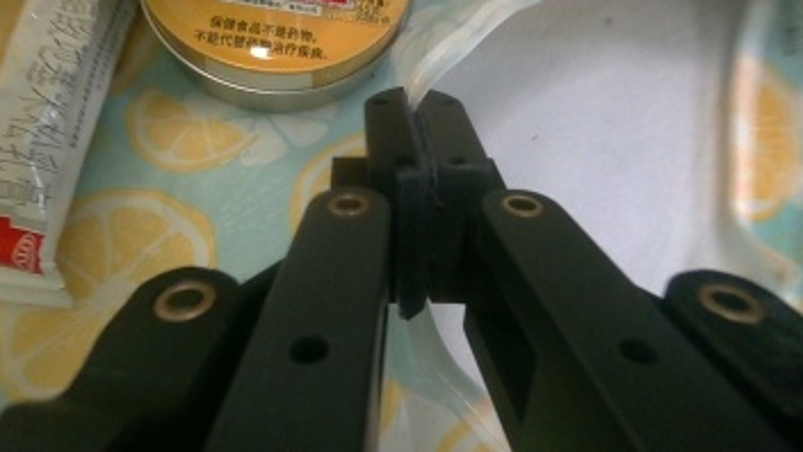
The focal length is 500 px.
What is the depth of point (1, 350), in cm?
10.8
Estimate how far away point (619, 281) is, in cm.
6.3
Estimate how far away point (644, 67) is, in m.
0.161
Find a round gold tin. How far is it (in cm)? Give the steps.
Position in the image: (281, 46)
Endpoints: (144, 7), (407, 7)
Size in pixels = 407 − 144 = 263 px
Real size ≈ 6.4 cm
Distance = focal length × real size ÷ size in pixels = 500 × 6.4 ÷ 263 = 12.2 cm
